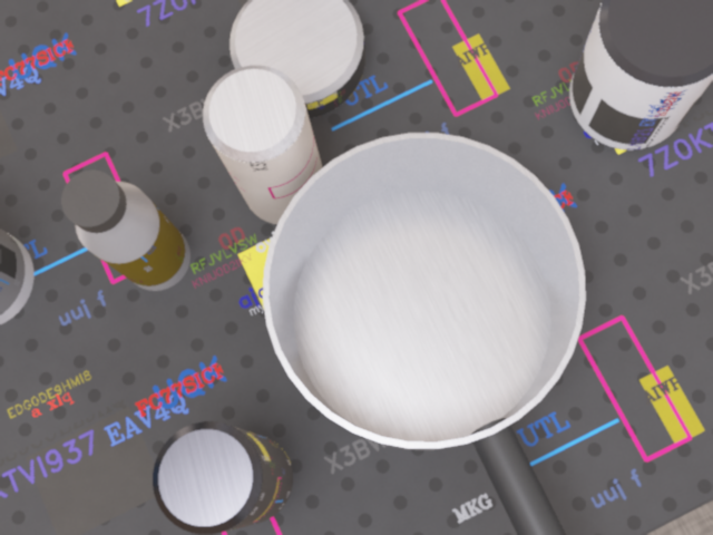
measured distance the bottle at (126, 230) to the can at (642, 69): 0.286 metres
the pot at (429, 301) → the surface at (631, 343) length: 0.125 metres
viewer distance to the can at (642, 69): 0.525 metres
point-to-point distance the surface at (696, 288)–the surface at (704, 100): 0.123 metres
